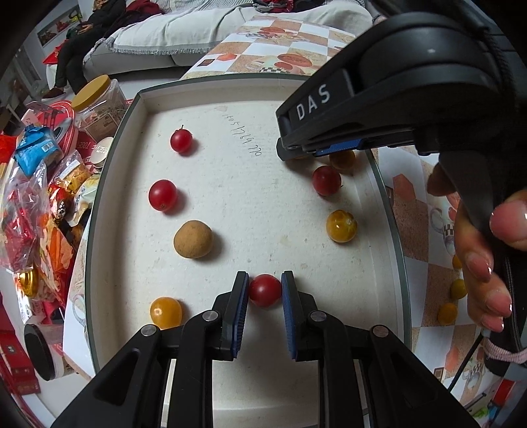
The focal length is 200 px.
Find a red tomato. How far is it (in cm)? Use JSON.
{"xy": [264, 288], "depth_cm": 11.0}
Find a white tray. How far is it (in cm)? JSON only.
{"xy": [264, 211], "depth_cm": 14.6}
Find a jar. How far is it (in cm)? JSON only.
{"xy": [110, 107], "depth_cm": 28.3}
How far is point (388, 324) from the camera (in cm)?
11.6
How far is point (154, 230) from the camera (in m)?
0.136
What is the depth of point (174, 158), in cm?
15.7
